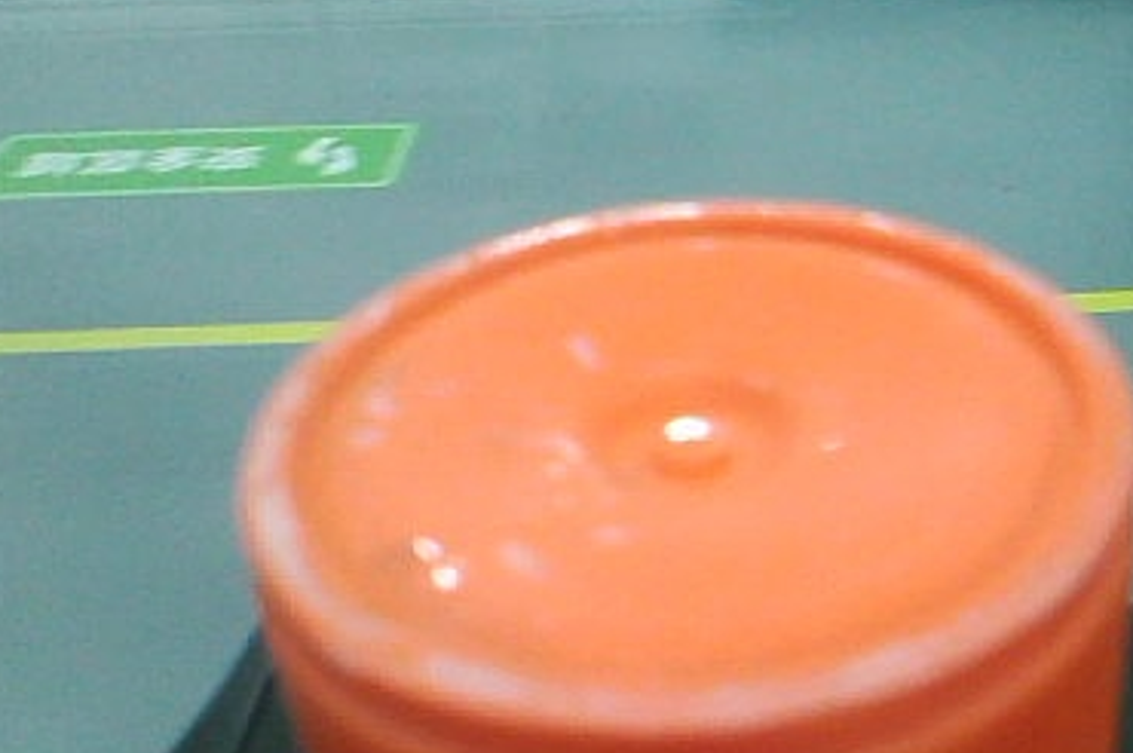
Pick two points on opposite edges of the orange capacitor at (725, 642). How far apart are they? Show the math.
Physical size ≈ 4.3 cm
Edges: (271, 642), (1125, 642)
Apparent size = 1125 - 271 = 854 px
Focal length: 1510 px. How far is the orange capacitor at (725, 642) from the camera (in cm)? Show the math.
Distance = focal length · physical size / apparent size = 1510 · 4.3 / 854 = 7.6 cm
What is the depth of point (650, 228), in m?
0.100
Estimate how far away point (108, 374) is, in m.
2.027
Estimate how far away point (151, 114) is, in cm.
282.5
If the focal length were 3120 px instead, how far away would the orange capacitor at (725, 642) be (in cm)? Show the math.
Distance = focal length · physical size / apparent size = 3120 · 4.3 / 854 = 15.7 cm
